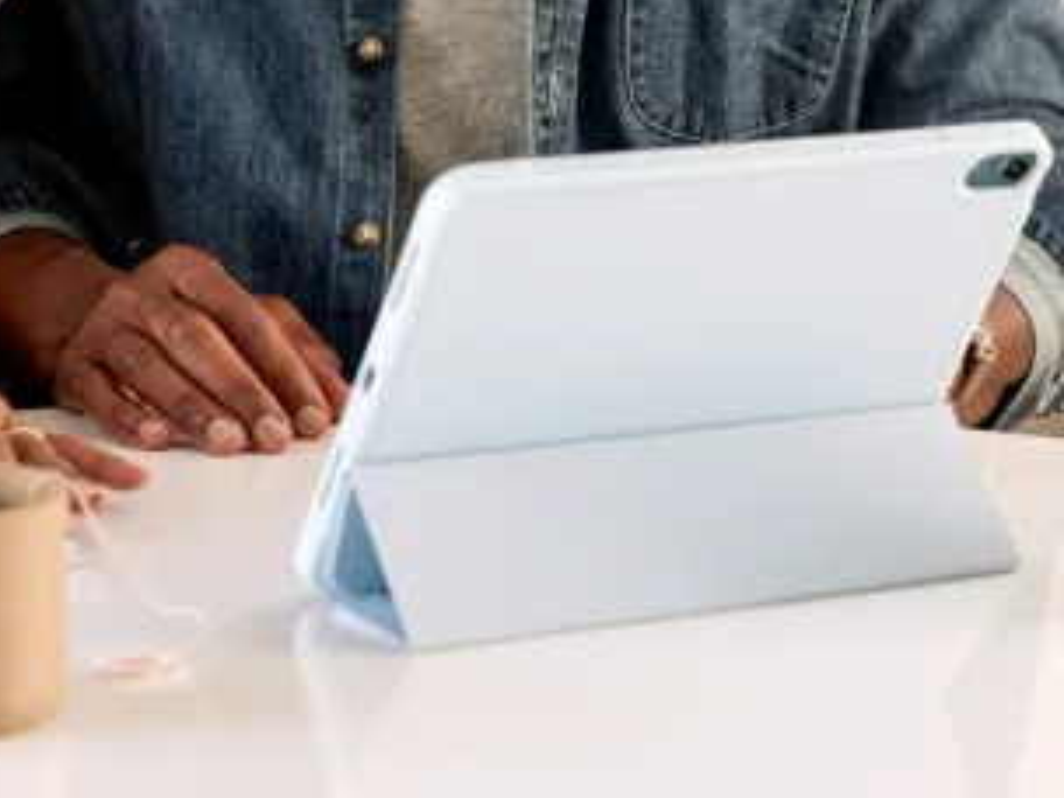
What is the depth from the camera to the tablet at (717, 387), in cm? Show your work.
Edges: (296, 561), (997, 504)
Actual size parallel to the image plane ~ 25.4 cm
Size in the image = sqrt((997 - 296)**2 + (561 - 504)**2) = 703 px
Focal length ~ 5360 px
Depth = focal length * actual size / size in the image = 5360 * 25.4 / 703 = 193.7 cm
